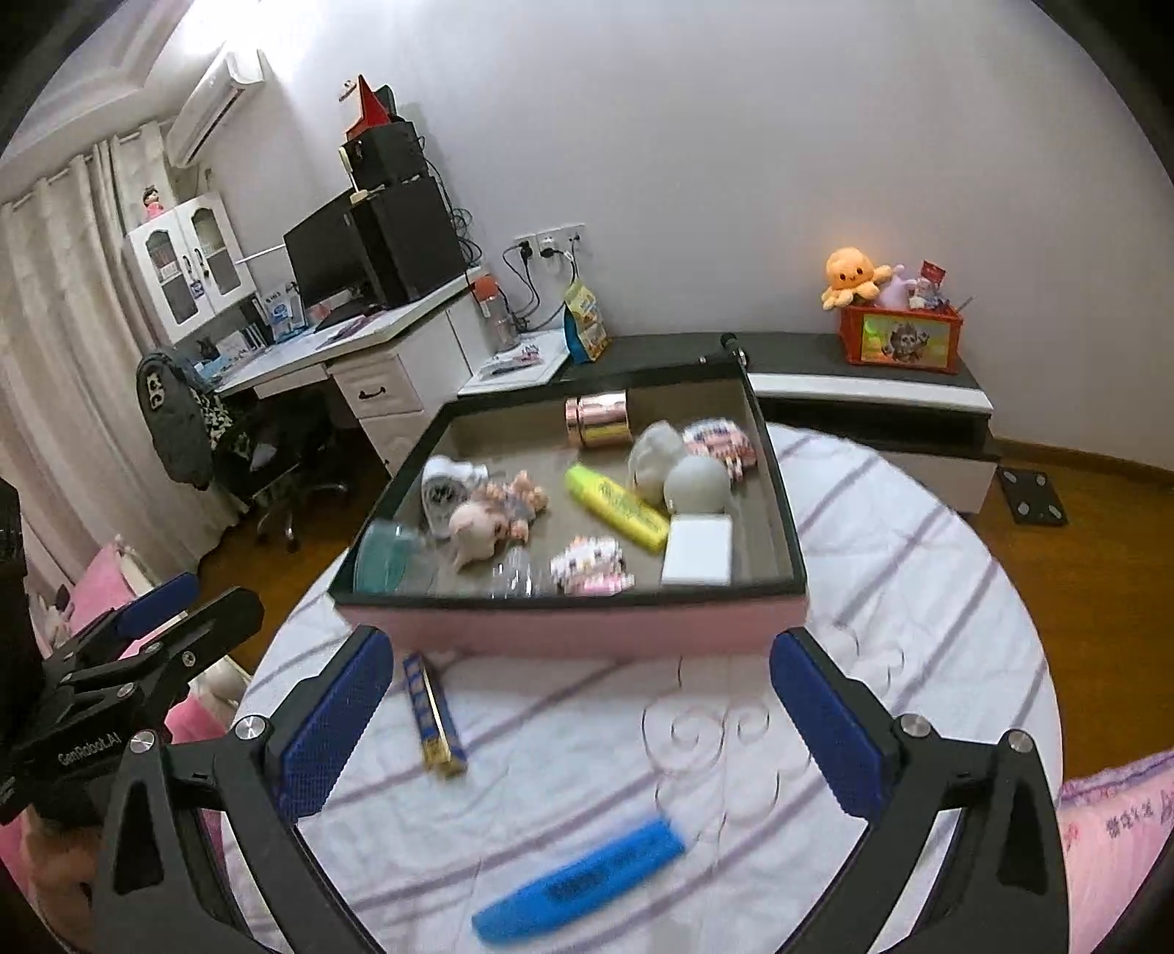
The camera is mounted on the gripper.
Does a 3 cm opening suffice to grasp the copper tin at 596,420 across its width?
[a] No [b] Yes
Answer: [a]
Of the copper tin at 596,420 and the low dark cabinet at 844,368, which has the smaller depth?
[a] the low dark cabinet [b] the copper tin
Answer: [b]
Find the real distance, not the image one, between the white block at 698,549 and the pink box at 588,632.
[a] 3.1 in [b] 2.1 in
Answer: [a]
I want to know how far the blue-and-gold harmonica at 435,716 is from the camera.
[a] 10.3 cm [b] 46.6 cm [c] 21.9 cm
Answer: [c]
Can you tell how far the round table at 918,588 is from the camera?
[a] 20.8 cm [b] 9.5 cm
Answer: [a]
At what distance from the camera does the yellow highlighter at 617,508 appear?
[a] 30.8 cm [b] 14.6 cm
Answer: [a]
